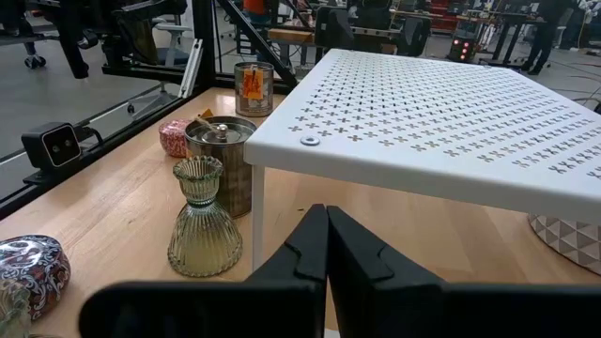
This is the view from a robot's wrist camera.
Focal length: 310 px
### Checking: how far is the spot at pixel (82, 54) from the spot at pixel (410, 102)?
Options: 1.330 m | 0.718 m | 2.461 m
0.718 m

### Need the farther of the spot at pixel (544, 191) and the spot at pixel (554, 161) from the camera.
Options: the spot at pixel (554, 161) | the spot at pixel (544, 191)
the spot at pixel (554, 161)

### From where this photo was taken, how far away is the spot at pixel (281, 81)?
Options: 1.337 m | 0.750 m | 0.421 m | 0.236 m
0.750 m

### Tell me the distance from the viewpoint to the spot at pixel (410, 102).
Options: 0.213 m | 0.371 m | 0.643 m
0.213 m

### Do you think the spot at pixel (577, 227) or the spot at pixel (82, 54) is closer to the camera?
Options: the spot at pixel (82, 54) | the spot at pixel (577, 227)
the spot at pixel (577, 227)

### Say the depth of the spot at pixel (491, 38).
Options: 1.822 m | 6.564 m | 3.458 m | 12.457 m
3.458 m

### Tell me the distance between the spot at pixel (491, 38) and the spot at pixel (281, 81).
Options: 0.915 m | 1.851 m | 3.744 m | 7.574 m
3.744 m

